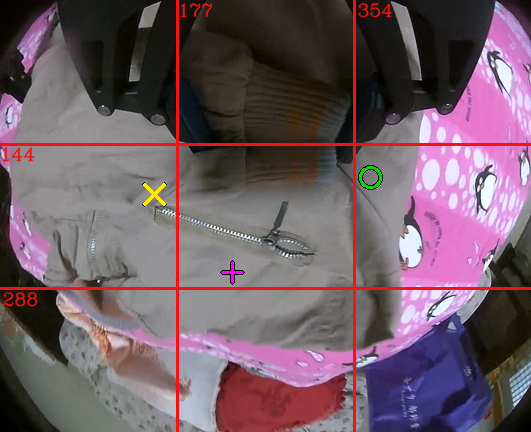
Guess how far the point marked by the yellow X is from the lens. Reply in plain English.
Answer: The range from the camera to the point marked by the yellow X is 10.3 cm.
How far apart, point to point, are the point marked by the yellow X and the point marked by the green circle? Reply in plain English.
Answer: The straight-line distance between the point marked by the yellow X and the point marked by the green circle is 12.3 cm.
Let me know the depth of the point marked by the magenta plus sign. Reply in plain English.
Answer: From where the picture was taken, the point marked by the magenta plus sign is about 11.7 cm away.
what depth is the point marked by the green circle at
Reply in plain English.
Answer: The distance between the lens and the point marked by the green circle is 10.5 cm.
